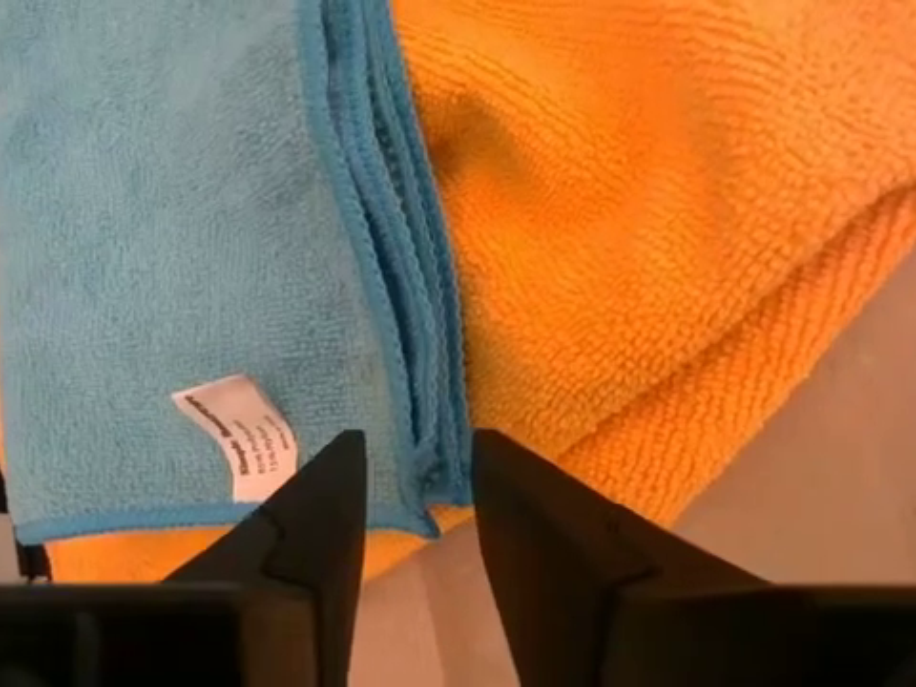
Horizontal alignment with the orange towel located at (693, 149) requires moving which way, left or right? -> Right.
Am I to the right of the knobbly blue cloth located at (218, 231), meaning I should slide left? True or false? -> True.
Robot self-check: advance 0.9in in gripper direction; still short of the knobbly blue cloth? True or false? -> True.
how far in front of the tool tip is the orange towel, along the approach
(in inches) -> 0.4in.
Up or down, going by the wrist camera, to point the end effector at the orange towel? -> Up.
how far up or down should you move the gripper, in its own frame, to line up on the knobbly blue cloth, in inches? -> 1.2in up.
